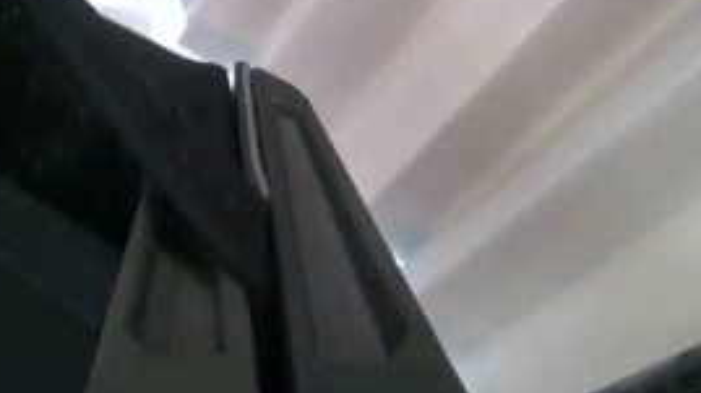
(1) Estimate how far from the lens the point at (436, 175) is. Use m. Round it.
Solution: 1.32 m.
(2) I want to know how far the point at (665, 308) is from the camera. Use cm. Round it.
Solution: 119 cm.
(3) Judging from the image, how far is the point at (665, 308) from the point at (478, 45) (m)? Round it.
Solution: 0.41 m.
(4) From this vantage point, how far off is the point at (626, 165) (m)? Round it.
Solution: 1.13 m.
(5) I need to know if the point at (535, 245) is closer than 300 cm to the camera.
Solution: Yes.
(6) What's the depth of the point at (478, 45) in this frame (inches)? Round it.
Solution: 47 in.
